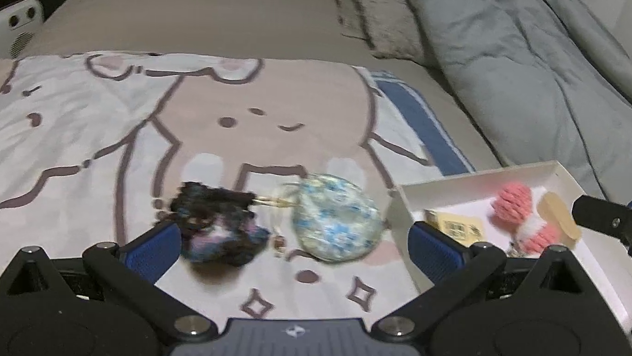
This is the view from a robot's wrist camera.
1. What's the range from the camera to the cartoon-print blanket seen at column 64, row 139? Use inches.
14.2 in
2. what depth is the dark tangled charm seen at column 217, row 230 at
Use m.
0.268 m
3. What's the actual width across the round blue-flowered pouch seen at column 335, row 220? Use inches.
3.6 in
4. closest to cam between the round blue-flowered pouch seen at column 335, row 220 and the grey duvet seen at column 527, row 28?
the round blue-flowered pouch
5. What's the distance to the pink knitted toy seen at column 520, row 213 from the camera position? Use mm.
334 mm
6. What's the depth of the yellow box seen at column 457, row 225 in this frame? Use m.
0.329 m
